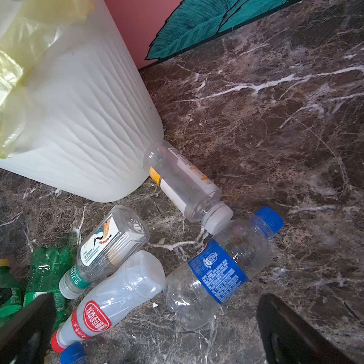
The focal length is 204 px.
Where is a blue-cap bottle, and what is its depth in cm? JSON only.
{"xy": [218, 270], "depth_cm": 21.9}
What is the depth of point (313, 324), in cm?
21.5
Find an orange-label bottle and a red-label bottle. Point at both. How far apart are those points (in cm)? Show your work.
Orange-label bottle: pixel (184, 185), depth ≈ 27.1 cm
Red-label bottle: pixel (111, 302), depth ≈ 26.0 cm
Difference across the image ≈ 16.7 cm
Depth difference = 27.1 − 26.0 = 1.1 cm
Straight-line distance = √(difference across the image² + depth difference²) = √(16.7² + 1.1²) = 16.7 cm
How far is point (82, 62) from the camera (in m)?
0.192
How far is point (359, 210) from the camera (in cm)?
23.0
